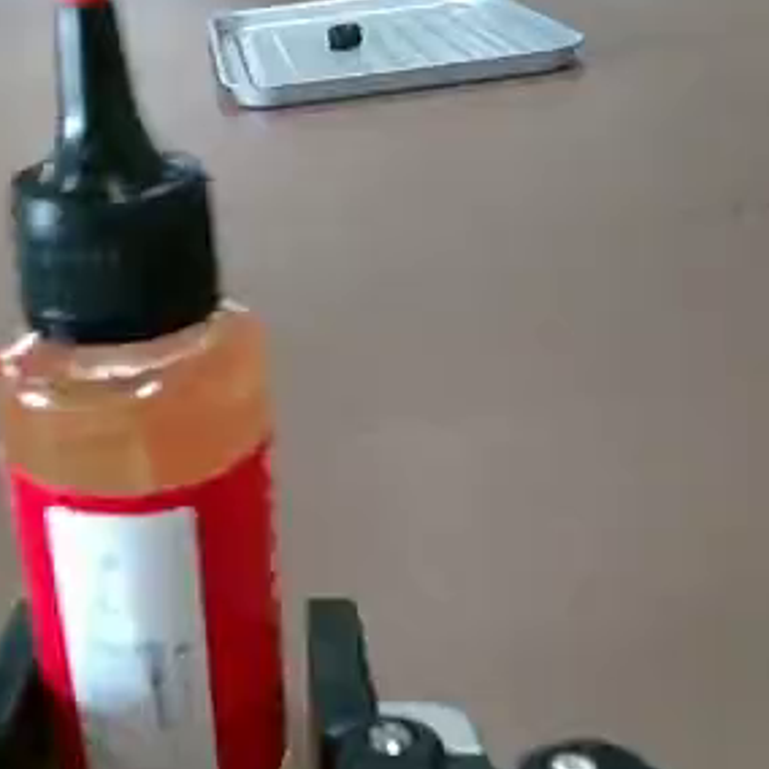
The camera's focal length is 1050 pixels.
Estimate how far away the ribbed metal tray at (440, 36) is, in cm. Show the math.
Real size: about 20.2 cm
Edge pixels: (214, 64), (552, 21)
Size in pixels = sqrt((552 - 214)^2 + (64 - 21)^2) = 341 px
Depth = focal length * real size / size in pixels = 1050 * 20.2 / 341 = 62.2 cm
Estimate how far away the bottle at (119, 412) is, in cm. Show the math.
Real size: about 2.9 cm
Edge pixels: (1, 426), (265, 396)
Size in pixels = sqrt((265 - 1)^2 + (426 - 396)^2) = 266 px
Depth = focal length * real size / size in pixels = 1050 * 2.9 / 266 = 11.4 cm
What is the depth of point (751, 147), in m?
0.410
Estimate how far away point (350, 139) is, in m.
0.487
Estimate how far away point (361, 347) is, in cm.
29.5
